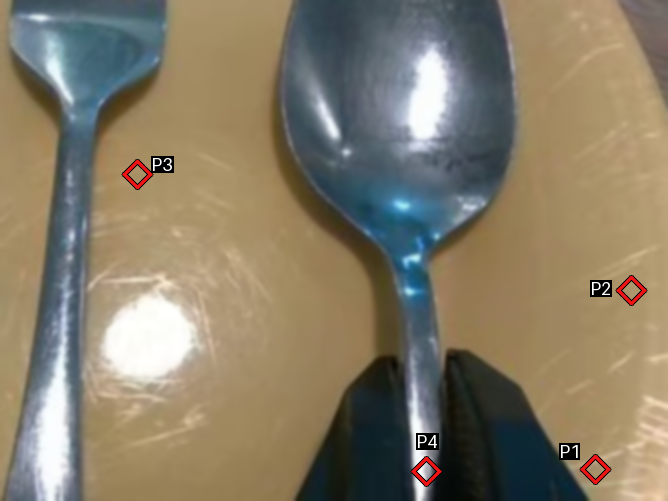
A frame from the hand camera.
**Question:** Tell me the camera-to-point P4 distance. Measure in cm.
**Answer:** Approximately 9.0 centimeters.

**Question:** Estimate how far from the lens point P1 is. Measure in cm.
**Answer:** Approximately 10.2 centimeters.

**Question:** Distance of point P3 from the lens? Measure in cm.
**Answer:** Approximately 11.6 centimeters.

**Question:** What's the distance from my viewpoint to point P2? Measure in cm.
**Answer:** Approximately 11.4 centimeters.

